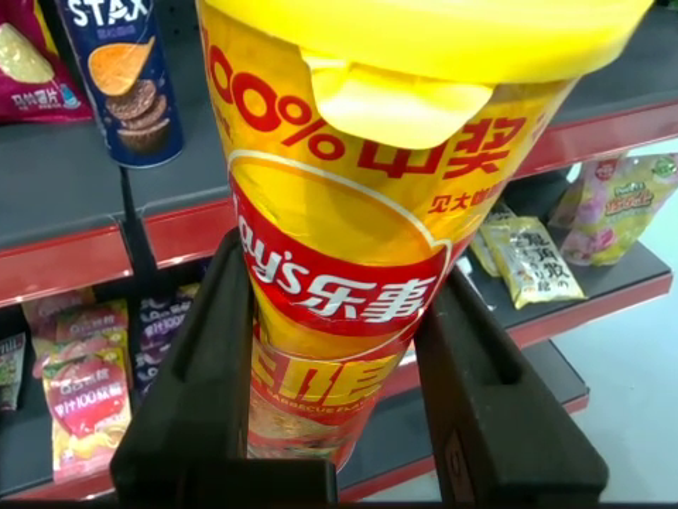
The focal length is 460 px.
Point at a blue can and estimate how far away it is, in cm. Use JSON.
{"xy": [112, 26], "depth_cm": 30.2}
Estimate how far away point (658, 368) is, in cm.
129.2
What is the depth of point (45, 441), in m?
0.65
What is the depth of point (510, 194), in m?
0.96
